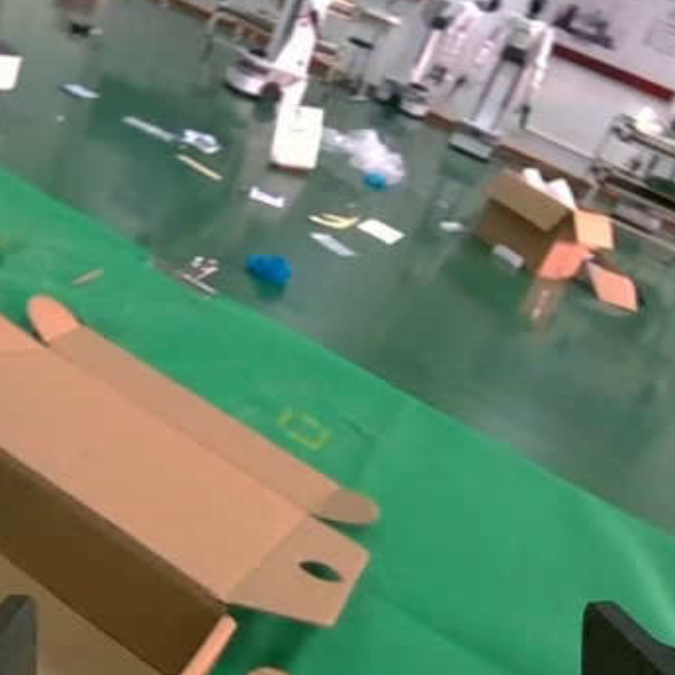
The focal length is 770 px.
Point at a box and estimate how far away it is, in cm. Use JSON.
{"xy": [523, 218], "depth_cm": 407.7}
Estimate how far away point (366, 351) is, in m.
2.561
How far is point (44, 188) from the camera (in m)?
2.709
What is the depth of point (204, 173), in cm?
353.8
